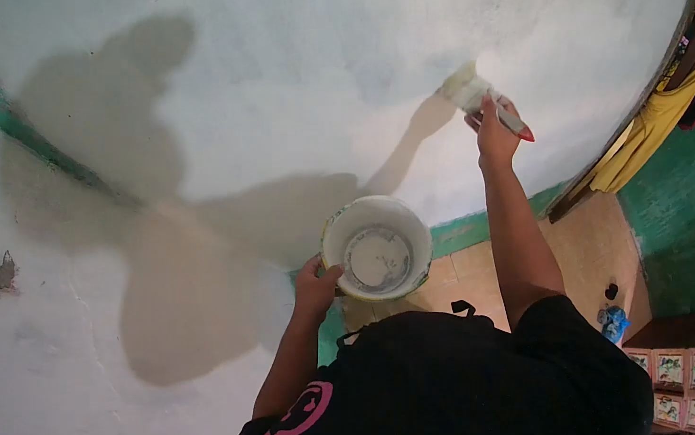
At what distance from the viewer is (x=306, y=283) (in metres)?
0.453

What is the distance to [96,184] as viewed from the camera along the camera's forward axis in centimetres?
40.0

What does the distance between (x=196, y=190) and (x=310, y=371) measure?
0.408m

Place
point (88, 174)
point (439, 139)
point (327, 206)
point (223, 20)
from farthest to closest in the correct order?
point (327, 206) → point (439, 139) → point (88, 174) → point (223, 20)

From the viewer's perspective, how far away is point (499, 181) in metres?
0.387

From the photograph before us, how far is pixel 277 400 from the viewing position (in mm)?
395

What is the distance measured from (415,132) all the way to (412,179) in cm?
22.3

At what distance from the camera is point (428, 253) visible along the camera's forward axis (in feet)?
1.561

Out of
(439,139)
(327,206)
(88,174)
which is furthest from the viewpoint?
(327,206)

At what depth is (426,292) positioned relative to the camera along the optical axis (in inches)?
79.58

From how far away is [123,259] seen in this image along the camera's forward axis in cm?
45.3

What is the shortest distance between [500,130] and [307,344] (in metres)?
0.444

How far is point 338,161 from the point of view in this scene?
1.971ft

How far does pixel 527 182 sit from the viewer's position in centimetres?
122.6

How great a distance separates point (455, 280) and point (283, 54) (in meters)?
1.926

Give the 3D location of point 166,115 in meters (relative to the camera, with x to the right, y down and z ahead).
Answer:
(-0.267, -0.148, 0.351)

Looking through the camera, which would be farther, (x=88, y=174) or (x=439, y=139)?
(x=439, y=139)

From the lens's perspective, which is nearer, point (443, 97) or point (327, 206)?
point (443, 97)

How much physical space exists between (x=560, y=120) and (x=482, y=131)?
606 mm

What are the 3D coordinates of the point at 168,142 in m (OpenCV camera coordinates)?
(-0.295, -0.120, 0.403)

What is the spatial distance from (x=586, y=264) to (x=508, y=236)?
231.6cm

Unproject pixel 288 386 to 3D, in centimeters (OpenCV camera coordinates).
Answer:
(-9.3, 27.5, 41.1)

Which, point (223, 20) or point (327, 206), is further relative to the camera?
point (327, 206)
